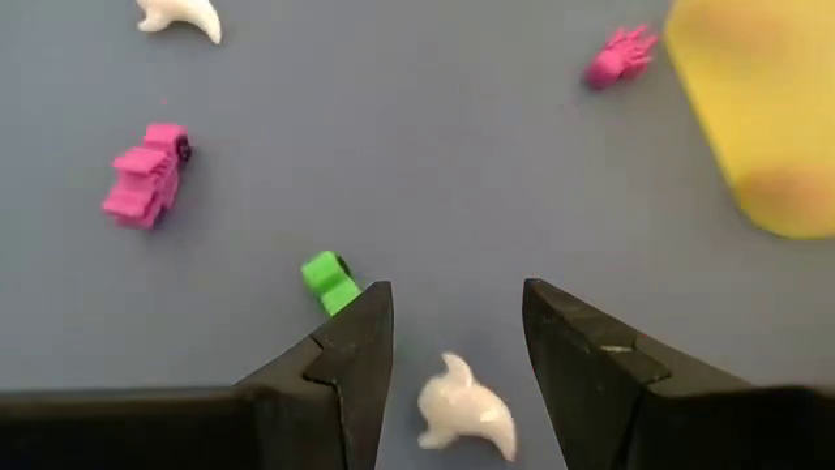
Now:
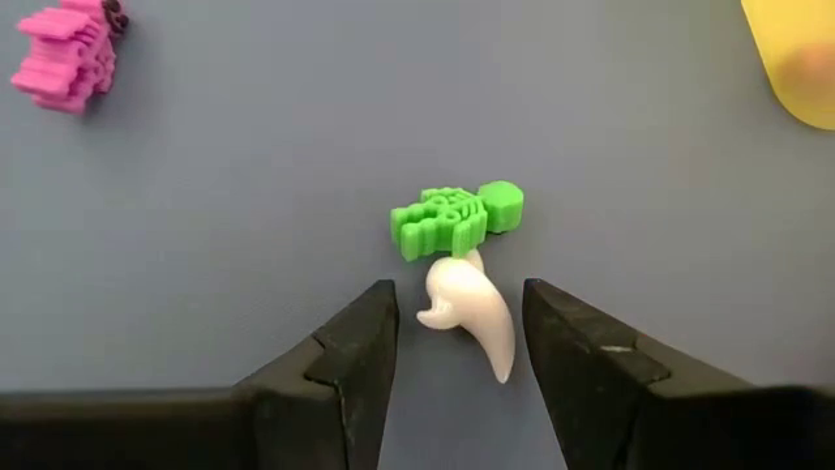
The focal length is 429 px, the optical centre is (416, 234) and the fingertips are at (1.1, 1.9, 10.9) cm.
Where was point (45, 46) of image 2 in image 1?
[129, 178]
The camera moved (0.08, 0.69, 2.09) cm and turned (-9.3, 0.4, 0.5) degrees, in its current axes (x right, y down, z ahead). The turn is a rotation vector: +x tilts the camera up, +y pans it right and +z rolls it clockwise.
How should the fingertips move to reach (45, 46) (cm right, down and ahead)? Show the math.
Same point in image 1: (129, 178)
Lens distortion: small
Corrected for the turn = (129, 178) rotated by (9.3, -0.4, -0.5) degrees = (114, 107)
Disparity in x = 114 − 45 = 69 px
Pixels from centre = 114 − 416 = -302 px
Depth = (focal length × move right − pixels from centre × move ahead) / disparity = (429 × 0.08 − (-302) × 2.09) / 69 = (34.32 − (-631.18)) / 69 = 665.5 / 69 = 9.6 cm
Right of the camera ≈ -8.5 cm
Down from the camera ≈ -4.3 cm
From the fingertips = (right, down, depth) − fingertips = (-8.5, -4.3, 9.6) − (1.1, 1.9, 10.9) = (-9.6, -6.2, -1.3) cm
Between the fingers? no
